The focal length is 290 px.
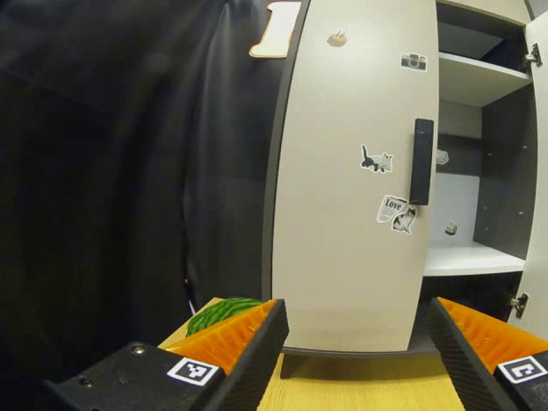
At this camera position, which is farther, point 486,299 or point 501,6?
point 486,299

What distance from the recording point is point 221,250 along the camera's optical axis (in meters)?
0.95

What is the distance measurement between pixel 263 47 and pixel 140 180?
0.61m

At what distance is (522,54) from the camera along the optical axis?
337mm

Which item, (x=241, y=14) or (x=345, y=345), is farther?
(x=241, y=14)

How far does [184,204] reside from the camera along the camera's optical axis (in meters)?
0.95

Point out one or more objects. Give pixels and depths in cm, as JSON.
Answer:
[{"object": "black vertical handle", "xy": [421, 161], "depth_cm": 35.1}, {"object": "white double-door shoe cabinet", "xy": [357, 79], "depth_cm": 38.7}]

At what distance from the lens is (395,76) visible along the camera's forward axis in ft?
1.23

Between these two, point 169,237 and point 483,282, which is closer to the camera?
point 483,282

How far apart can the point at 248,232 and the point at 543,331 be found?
850 mm

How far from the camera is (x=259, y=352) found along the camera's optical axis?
0.10 m

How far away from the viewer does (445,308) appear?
115 millimetres

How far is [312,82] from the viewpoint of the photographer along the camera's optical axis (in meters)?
0.40

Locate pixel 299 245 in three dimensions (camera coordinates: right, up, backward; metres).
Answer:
(0.039, -0.071, -0.437)

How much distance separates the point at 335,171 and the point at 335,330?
31.6 centimetres

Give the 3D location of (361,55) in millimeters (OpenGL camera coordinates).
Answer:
(128, 278, -381)

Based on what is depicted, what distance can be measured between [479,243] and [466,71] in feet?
1.68

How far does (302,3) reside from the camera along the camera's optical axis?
392mm
